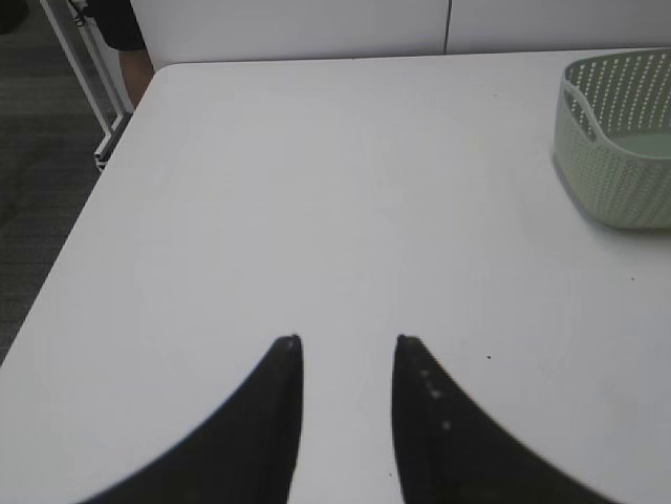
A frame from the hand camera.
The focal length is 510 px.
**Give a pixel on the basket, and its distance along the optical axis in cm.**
(619, 189), 40.1 cm

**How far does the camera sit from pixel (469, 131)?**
Pixel (469, 131) sits about 54.7 cm away.

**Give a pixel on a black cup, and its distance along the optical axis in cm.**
I'd need a view that shows the black cup, and this one doesn't.

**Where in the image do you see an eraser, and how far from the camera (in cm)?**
This photo doesn't show any eraser.

